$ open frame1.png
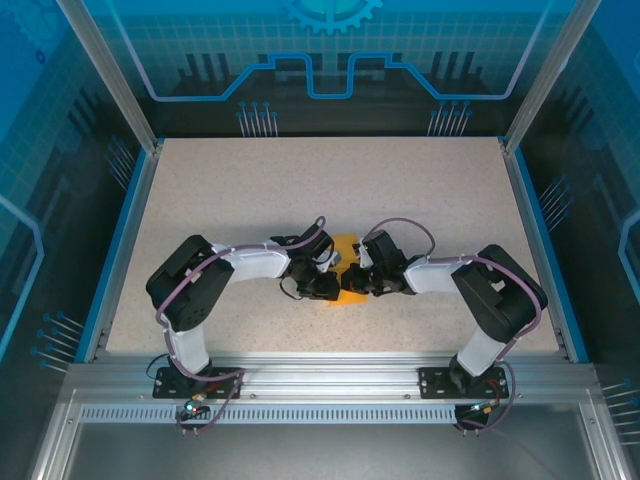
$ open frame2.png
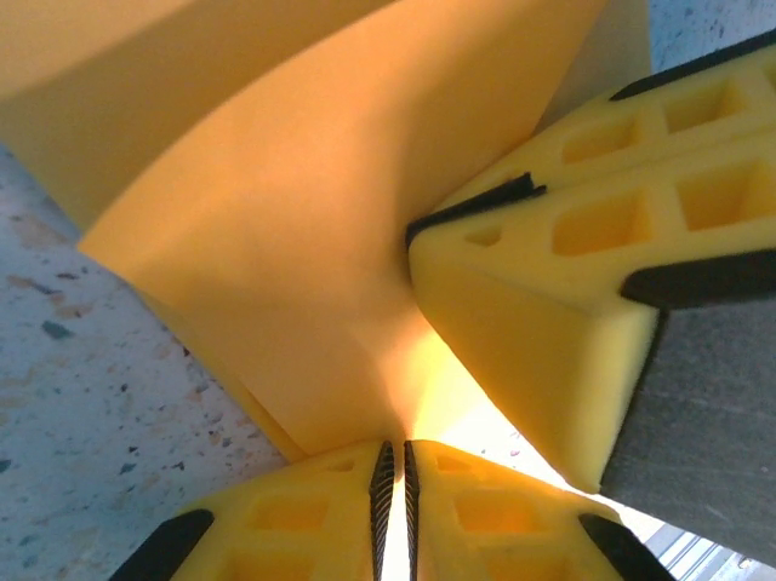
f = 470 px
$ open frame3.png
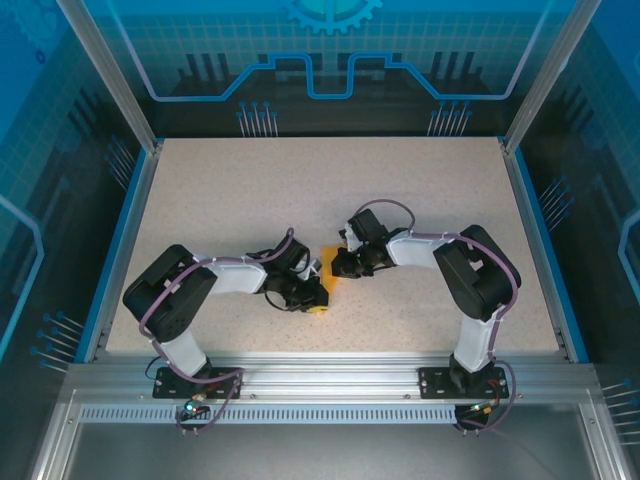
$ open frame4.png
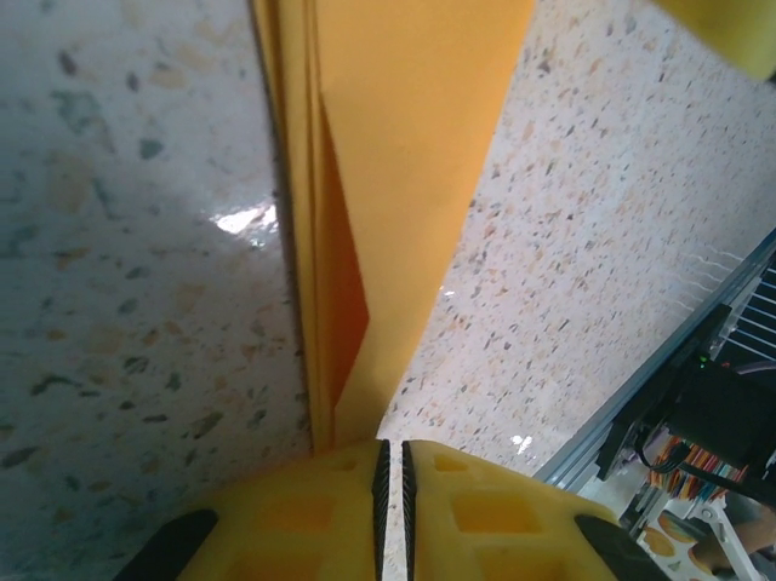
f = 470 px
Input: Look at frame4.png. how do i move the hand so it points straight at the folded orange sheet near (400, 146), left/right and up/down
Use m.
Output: right by 0.000; up by 0.061
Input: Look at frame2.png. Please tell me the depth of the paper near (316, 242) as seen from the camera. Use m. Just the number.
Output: 0.067
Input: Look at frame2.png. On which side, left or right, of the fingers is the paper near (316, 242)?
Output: left
